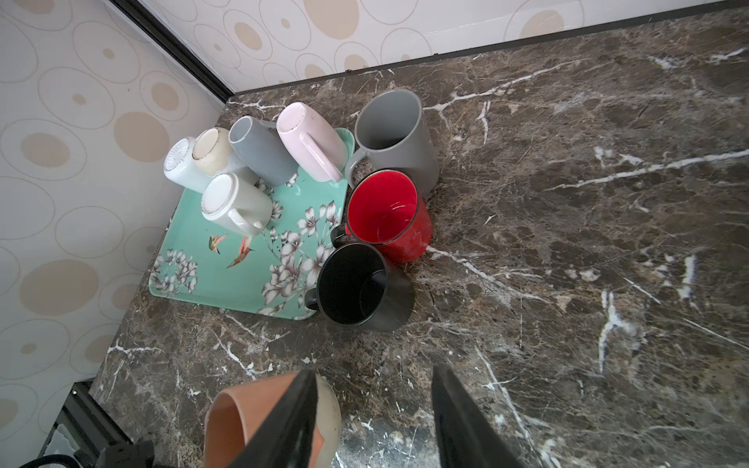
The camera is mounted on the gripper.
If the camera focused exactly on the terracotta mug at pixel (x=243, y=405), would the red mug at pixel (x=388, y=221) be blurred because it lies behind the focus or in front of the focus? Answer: behind the focus
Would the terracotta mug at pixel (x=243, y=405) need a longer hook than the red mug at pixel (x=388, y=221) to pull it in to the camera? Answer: no
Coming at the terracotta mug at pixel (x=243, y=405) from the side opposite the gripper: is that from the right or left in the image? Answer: left
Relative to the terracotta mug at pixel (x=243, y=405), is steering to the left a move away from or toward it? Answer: toward
